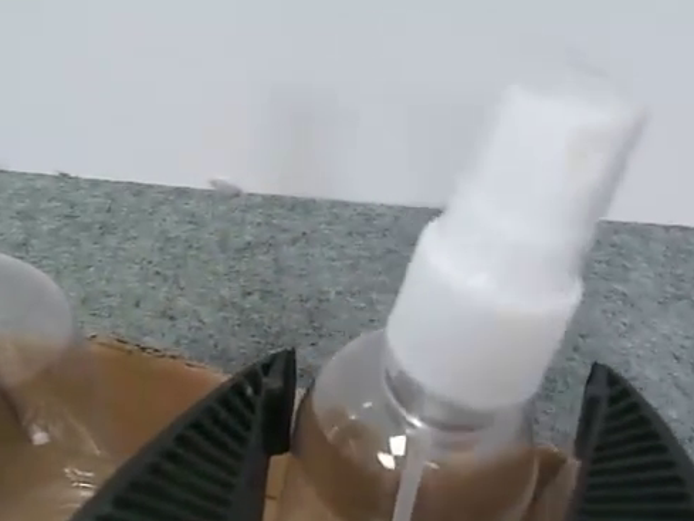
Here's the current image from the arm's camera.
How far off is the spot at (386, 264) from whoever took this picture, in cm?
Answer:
37.5 centimeters
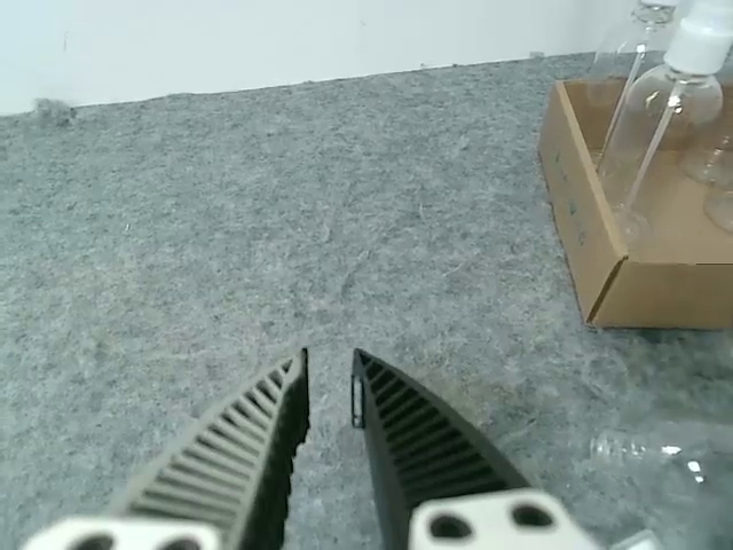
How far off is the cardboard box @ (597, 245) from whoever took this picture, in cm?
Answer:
26.4 centimeters
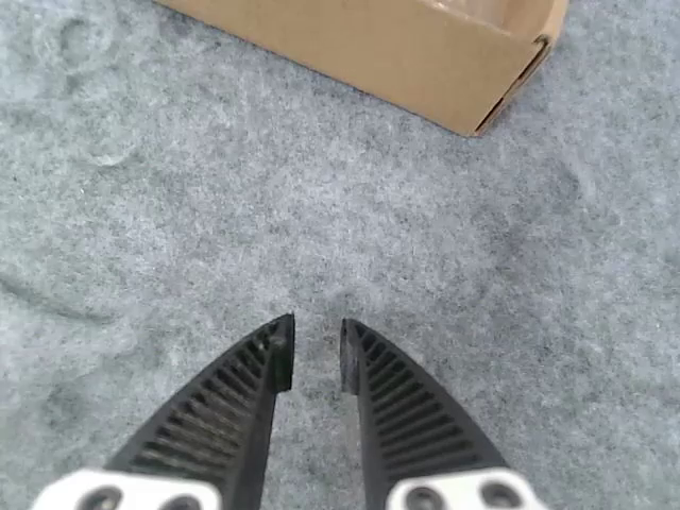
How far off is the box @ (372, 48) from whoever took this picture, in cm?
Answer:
15.9 centimeters
